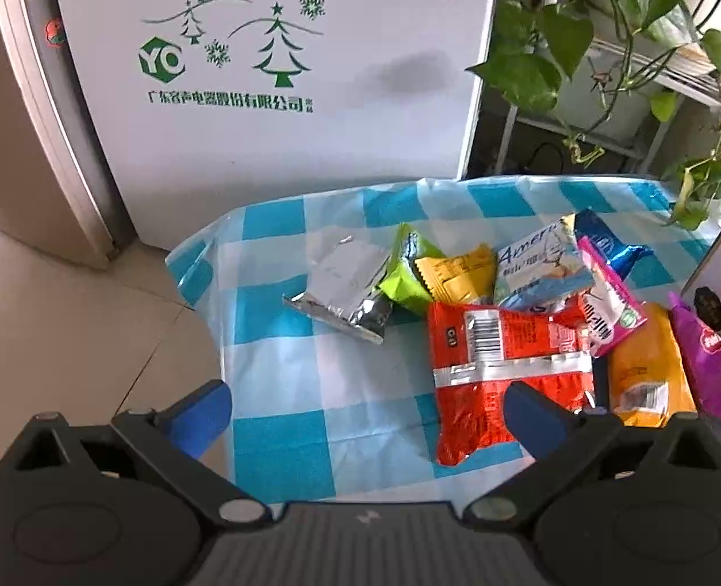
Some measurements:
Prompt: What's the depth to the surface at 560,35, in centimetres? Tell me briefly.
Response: The surface at 560,35 appears at a camera distance of 28.3 centimetres.

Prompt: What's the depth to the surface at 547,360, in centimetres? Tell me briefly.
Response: The surface at 547,360 appears at a camera distance of 22.3 centimetres.

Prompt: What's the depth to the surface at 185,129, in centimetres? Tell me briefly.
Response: The surface at 185,129 appears at a camera distance of 46.1 centimetres.

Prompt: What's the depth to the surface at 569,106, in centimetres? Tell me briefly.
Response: The surface at 569,106 appears at a camera distance of 56.9 centimetres.

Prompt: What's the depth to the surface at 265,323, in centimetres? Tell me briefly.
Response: The surface at 265,323 appears at a camera distance of 29.3 centimetres.

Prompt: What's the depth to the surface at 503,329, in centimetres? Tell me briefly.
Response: The surface at 503,329 appears at a camera distance of 23.2 centimetres.

